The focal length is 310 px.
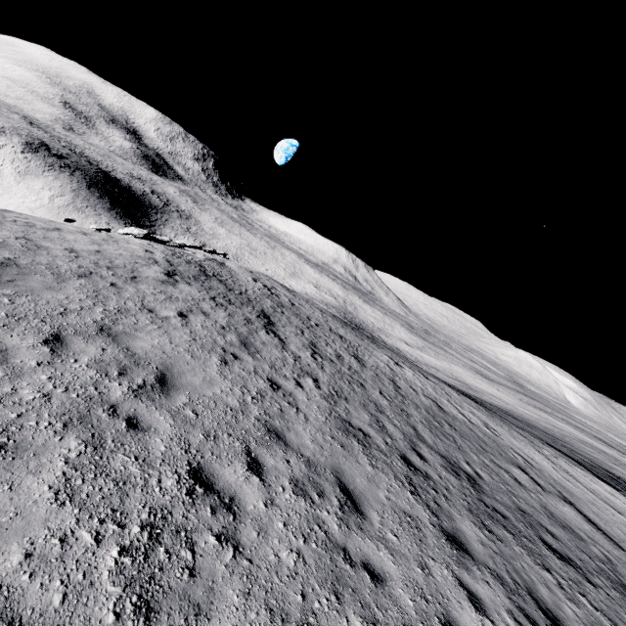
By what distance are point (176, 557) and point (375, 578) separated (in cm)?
281

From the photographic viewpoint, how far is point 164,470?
4.28 m

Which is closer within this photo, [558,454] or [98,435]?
[98,435]

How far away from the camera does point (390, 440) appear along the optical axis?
9000 mm

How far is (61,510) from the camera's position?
3.23 meters

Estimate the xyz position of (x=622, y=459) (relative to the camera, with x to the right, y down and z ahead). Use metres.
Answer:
(46.02, 21.74, 46.53)

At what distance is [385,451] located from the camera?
27.0ft

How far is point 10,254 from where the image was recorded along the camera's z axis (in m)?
7.57

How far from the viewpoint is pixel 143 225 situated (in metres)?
73.7

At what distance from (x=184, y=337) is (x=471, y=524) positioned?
820 cm

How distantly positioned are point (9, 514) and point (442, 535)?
675 centimetres

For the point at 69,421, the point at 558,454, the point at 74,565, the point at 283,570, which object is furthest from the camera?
the point at 558,454

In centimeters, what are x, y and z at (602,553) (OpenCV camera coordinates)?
(866, 720, 938)

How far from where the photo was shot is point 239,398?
6910 mm

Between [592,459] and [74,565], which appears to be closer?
[74,565]

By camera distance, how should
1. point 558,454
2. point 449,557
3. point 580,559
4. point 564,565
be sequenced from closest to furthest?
1. point 449,557
2. point 564,565
3. point 580,559
4. point 558,454

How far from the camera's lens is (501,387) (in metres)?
69.9

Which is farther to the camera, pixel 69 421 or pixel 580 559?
pixel 580 559

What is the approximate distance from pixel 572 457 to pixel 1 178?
292 feet

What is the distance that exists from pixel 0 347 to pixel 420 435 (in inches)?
427

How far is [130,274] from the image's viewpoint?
1058 cm

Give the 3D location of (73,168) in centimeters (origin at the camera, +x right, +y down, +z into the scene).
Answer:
(-5224, -3152, 6838)

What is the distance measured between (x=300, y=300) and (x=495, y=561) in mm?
19663
